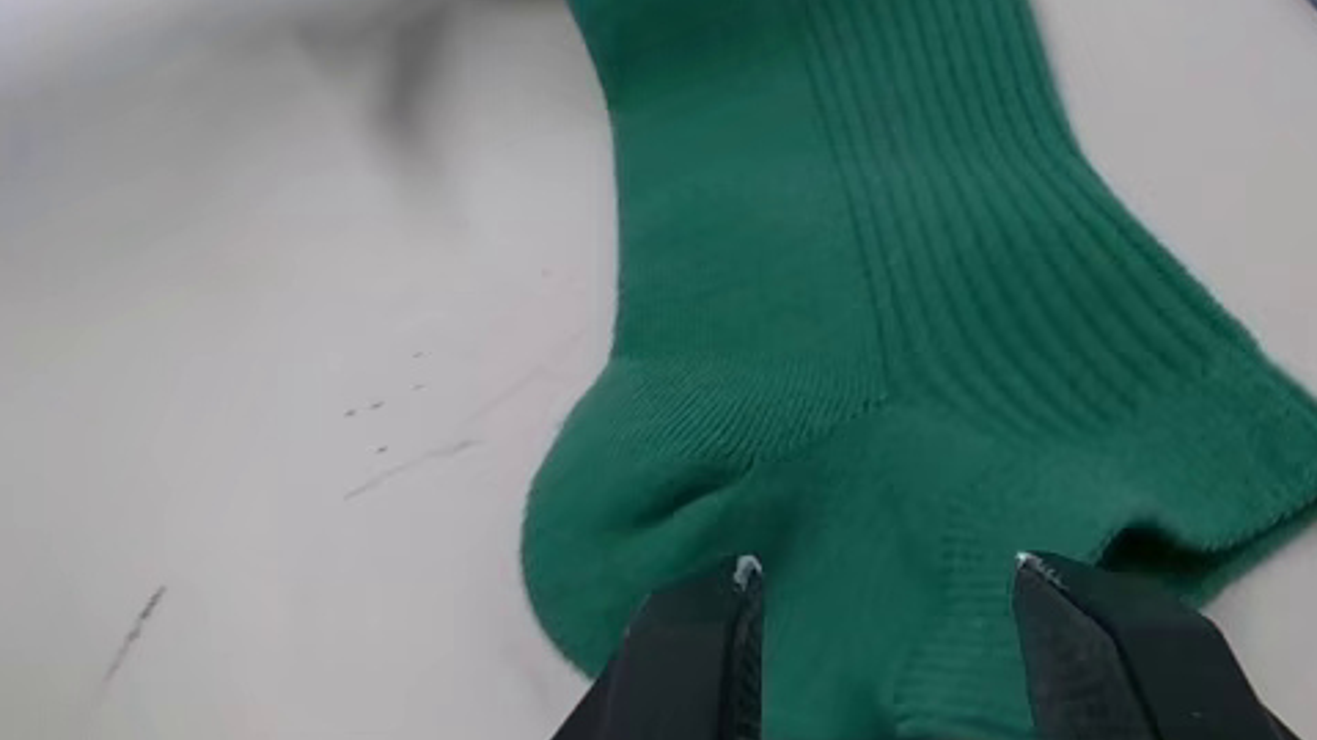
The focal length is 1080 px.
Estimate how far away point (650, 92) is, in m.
0.204
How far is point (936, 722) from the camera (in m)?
0.117
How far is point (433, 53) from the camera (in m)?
0.235
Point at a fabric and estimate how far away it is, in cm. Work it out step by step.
Position in the image: (905, 353)
Endpoints: (523, 547), (1078, 156)
Apparent span = sqrt((1078 - 523)^2 + (547 - 156)^2) = 679 px
Physical span ≈ 10.2 cm
Depth = focal length * physical span / apparent span = 1080 * 10.2 / 679 = 16.2 cm
